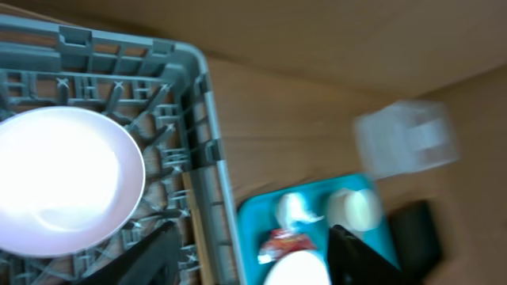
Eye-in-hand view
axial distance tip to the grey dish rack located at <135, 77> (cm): 30.6
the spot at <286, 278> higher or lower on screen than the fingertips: lower
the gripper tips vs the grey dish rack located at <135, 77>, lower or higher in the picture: lower
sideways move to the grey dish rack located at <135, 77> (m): left by 0.174
